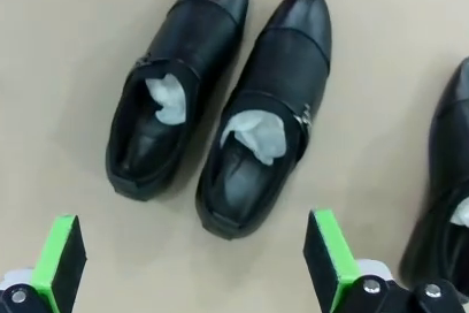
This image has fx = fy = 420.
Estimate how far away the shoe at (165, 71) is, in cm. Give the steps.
True span ~ 7.3 cm
Opposite edges: (140, 58), (210, 94)
Span in the image = sqrt((210 - 140)**2 + (94 - 58)**2) = 79 px
Distance = focal length * true span / span in the image = 420 * 7.3 / 79 = 38.8 cm
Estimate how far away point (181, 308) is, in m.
0.412
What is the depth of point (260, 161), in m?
0.401
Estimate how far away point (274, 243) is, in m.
0.416
